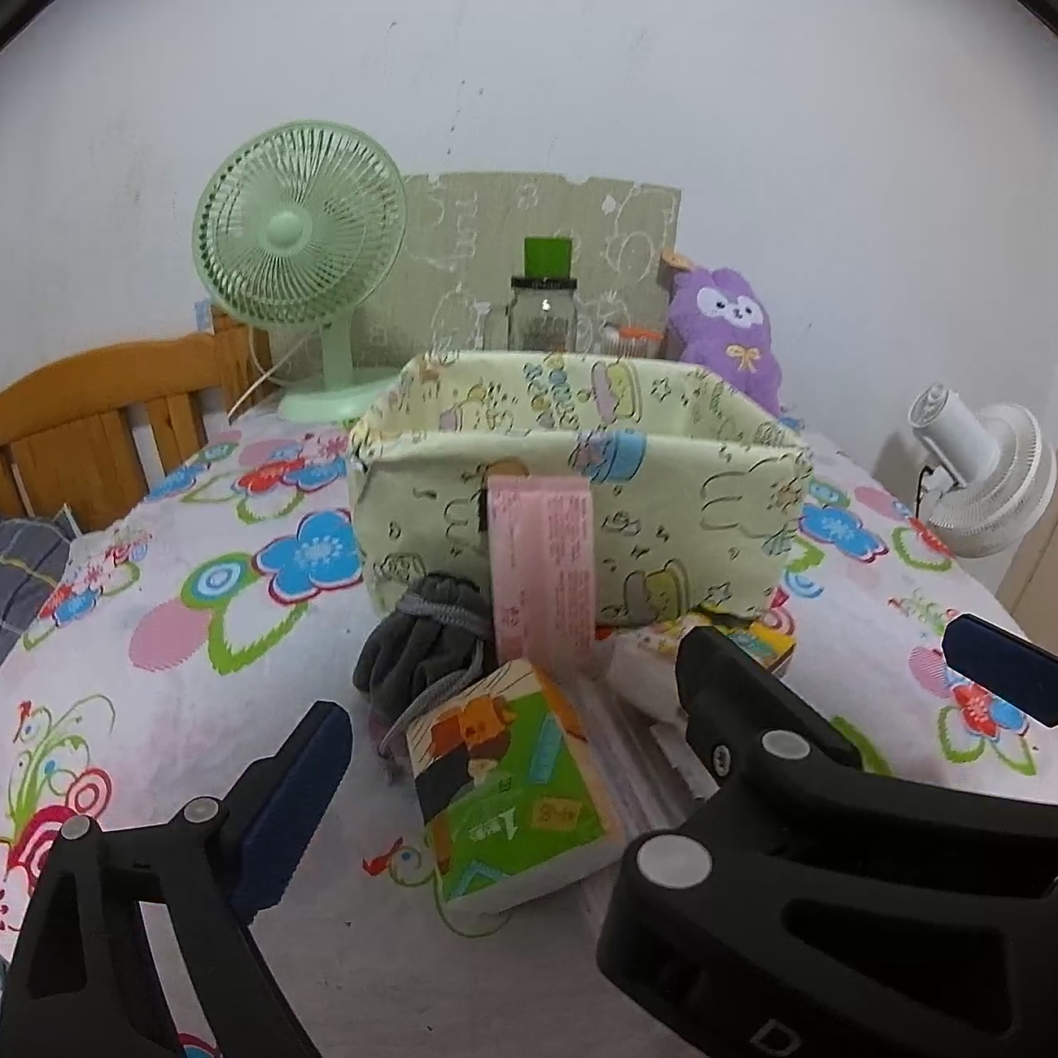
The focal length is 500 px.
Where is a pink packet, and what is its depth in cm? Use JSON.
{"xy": [540, 519], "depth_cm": 18.8}
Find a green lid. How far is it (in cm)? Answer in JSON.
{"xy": [545, 255], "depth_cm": 45.3}
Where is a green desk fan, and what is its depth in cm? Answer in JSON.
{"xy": [301, 218], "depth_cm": 32.6}
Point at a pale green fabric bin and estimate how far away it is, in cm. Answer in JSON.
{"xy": [699, 483], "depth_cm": 19.1}
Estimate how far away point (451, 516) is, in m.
0.196
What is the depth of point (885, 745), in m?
0.179
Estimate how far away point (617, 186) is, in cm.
50.6
